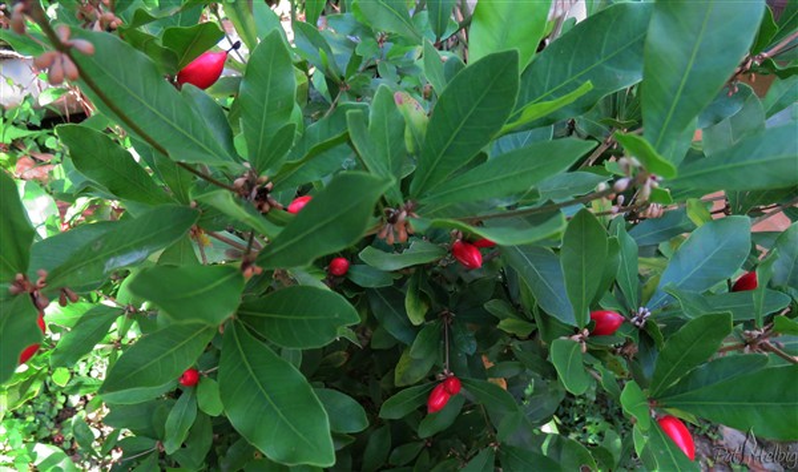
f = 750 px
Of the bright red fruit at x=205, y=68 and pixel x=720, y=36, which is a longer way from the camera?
the bright red fruit at x=205, y=68
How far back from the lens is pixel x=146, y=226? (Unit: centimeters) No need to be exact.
roughly 22 cm
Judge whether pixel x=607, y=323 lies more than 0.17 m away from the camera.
yes
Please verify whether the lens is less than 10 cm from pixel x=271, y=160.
no
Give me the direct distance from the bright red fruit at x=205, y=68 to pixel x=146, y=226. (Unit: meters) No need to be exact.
roughly 0.09 m
